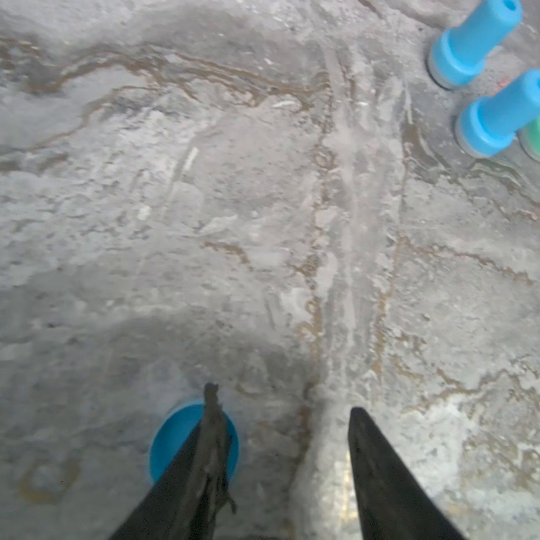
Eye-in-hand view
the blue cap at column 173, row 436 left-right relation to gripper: left
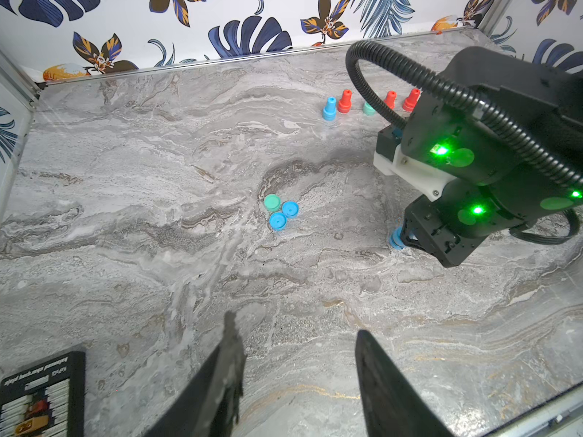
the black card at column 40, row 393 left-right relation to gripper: left
